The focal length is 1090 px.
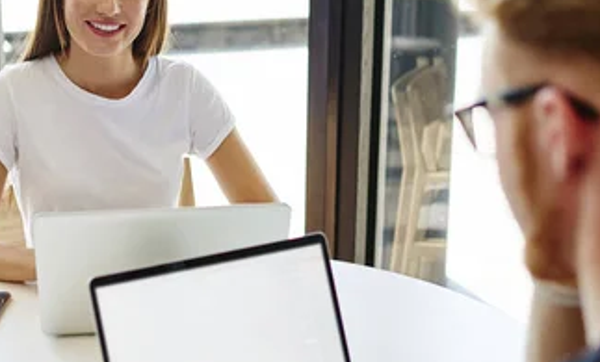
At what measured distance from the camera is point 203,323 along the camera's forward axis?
1365 millimetres

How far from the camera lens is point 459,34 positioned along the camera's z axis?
9.05 feet

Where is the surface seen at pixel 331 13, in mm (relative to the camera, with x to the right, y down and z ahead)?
(79, -422, 2784)

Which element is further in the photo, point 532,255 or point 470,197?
point 470,197

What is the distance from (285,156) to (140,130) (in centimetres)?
107

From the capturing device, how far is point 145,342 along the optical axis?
1.32 meters

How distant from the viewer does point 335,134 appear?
9.42 ft

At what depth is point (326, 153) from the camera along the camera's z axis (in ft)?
9.46

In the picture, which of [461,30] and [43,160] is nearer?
[43,160]

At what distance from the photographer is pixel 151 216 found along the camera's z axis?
5.18 ft

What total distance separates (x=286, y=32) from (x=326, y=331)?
1.66 metres

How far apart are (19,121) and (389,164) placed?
119cm

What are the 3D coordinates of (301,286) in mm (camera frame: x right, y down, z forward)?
(2, 141, 1458)

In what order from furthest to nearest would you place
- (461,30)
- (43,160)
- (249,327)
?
(461,30)
(43,160)
(249,327)

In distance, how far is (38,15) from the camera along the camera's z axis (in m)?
2.16

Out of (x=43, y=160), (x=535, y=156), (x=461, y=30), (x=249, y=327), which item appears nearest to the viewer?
(x=535, y=156)

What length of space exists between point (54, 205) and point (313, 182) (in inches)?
37.6

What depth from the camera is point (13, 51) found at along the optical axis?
2900mm

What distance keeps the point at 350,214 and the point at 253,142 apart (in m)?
0.45

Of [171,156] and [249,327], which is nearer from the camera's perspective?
[249,327]

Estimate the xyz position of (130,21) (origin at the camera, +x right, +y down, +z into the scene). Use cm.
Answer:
(-33, -31, 212)

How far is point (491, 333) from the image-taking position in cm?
176

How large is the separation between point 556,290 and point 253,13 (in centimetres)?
196
